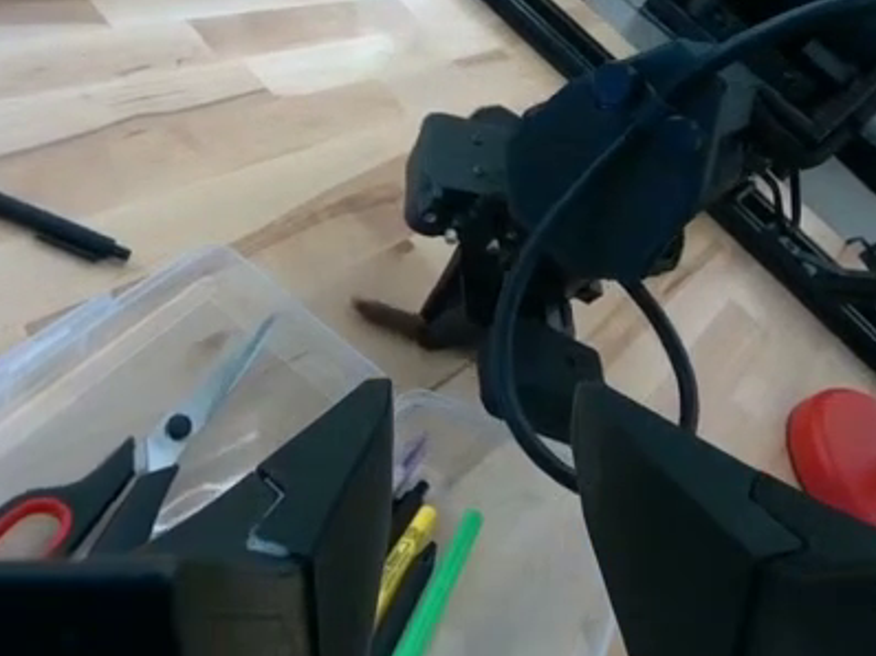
Sweeping the gripper from the image's left edge toward its right edge, which object does it meet first, the red-handled scissors at x=137, y=467 or the yellow pen at x=417, y=536?
=> the red-handled scissors
To open up the sideways distance to the black pen at x=58, y=232, should the arm shift left or right as seen by the wrist camera?
=> right
If something is placed just left of the red-handled scissors at x=137, y=467 in the picture, is it on the side of the red-handled scissors at x=137, y=467 that faces the yellow pen at x=417, y=536?
=> no
If the black pen at x=58, y=232 and the green pen at x=421, y=630 were both pushed rightward across the camera's view, which of the black pen at x=58, y=232 or the green pen at x=421, y=630 would be in the lead?
=> the green pen
